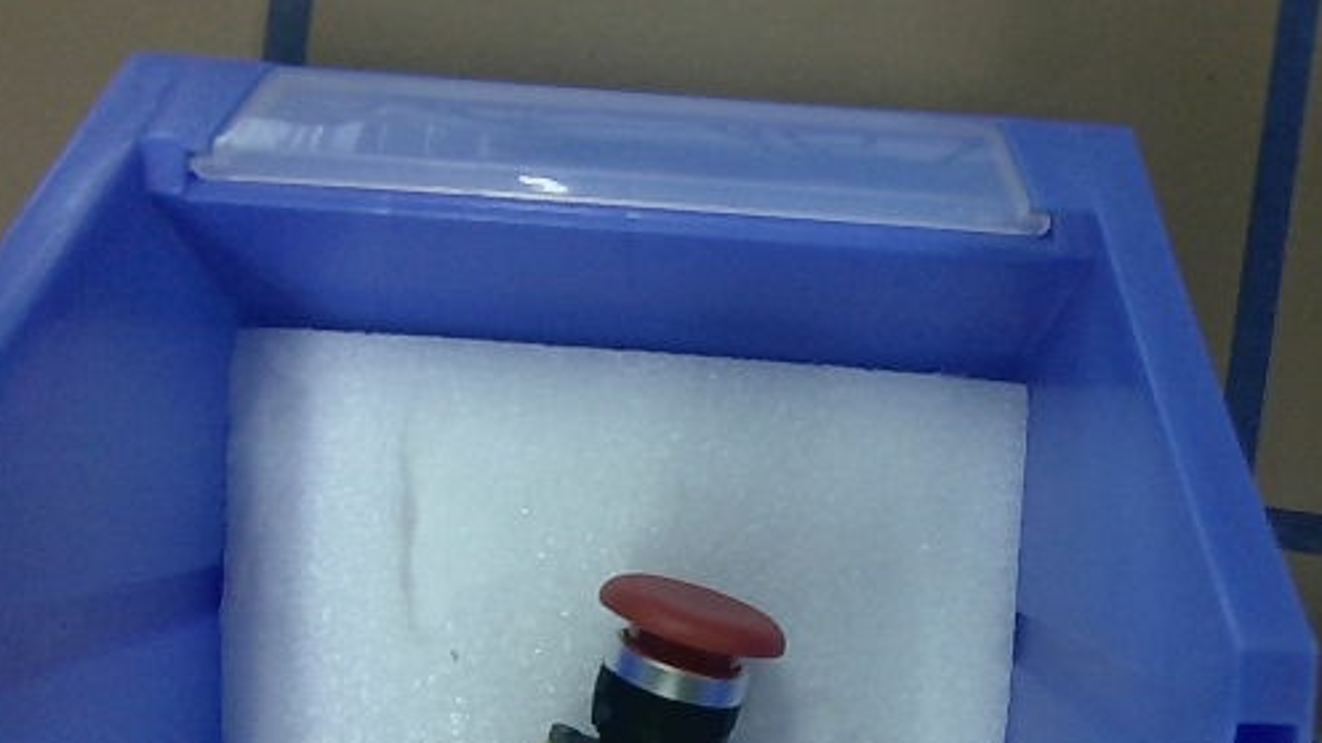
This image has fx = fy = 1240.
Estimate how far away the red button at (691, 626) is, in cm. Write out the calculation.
Real span ≈ 3.6 cm
Edge pixels: (601, 596), (778, 655)
Apparent span = √((778 - 601)² + (655 - 596)²) = 187 px
Distance = focal length × real span / apparent span = 1240 × 3.6 / 187 = 23.9 cm
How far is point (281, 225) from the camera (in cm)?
23.2
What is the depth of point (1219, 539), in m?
0.176
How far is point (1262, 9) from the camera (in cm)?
29.8
